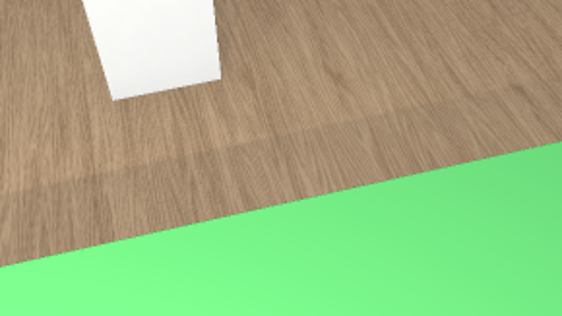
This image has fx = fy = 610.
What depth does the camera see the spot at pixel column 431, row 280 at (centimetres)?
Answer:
38.8 centimetres
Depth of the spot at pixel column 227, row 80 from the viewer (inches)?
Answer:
58.2 inches
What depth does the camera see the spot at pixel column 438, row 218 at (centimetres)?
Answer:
41.8 centimetres
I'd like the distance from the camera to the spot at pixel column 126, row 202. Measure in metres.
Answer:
1.242 metres
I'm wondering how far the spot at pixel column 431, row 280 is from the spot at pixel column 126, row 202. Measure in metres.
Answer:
0.950 metres
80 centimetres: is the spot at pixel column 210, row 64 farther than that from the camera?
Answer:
yes
